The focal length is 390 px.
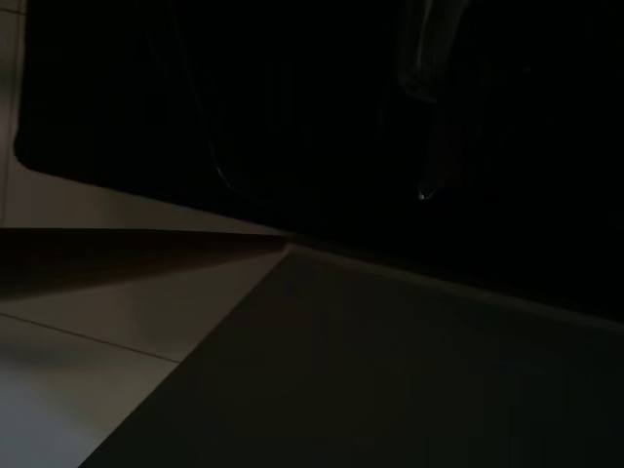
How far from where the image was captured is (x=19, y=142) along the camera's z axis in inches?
25.94

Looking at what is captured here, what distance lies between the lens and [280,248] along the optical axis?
60.3cm

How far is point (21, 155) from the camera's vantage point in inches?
26.11
